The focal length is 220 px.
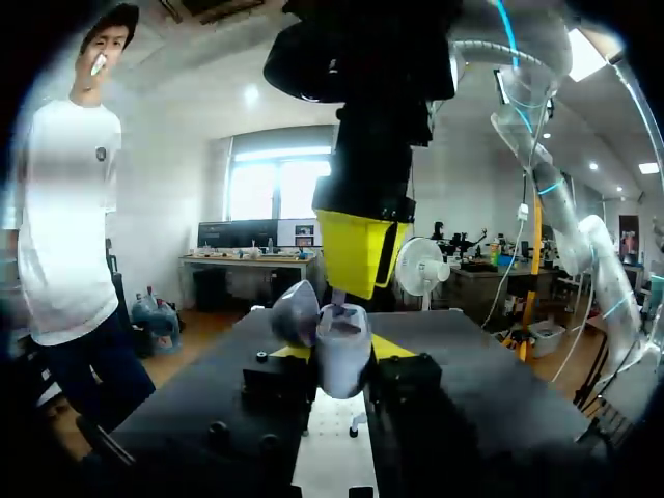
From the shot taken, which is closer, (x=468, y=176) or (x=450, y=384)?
(x=450, y=384)

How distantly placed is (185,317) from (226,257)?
97.7 cm

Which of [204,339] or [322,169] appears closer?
[204,339]

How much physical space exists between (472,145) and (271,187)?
309.9 cm

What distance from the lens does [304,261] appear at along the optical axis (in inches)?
84.07

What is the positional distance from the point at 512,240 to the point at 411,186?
1867mm

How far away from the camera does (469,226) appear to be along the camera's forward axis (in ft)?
8.988

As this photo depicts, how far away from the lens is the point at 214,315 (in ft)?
7.600

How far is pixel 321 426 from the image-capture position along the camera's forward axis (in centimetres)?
21.3

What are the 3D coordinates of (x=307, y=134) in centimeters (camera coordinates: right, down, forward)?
(-48.6, -170.5, 276.5)

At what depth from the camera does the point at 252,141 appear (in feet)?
9.248

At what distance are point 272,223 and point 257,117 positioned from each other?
1473mm

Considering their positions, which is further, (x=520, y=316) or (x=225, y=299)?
(x=225, y=299)

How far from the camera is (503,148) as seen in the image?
8.261ft

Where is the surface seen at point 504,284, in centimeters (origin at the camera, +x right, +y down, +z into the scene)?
(127.5, 24.3, 135.0)

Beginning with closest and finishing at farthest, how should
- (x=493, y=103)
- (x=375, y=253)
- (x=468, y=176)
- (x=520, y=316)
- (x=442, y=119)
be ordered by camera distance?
(x=375, y=253) → (x=520, y=316) → (x=493, y=103) → (x=442, y=119) → (x=468, y=176)

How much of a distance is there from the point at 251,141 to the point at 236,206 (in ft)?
3.420

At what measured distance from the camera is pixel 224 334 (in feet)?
1.524

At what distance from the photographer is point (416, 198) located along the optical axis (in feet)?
9.114

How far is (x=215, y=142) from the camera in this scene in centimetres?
273.7

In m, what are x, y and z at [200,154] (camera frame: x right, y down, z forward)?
(-2.060, -1.458, 2.465)

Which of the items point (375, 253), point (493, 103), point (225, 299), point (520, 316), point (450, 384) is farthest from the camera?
point (225, 299)

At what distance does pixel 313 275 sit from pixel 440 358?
236.6cm
